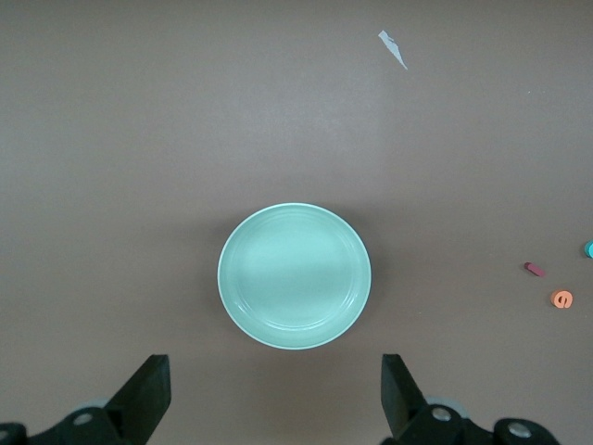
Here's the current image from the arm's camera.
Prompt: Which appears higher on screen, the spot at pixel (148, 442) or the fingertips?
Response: the fingertips

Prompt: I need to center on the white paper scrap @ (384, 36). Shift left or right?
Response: right

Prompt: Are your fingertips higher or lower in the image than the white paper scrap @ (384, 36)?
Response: lower

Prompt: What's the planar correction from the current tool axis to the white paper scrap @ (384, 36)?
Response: right: 11cm, up: 27cm

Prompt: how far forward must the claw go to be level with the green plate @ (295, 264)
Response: 32cm

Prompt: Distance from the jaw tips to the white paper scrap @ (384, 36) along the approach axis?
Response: 30cm

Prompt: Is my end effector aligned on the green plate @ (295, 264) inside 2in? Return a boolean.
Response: true

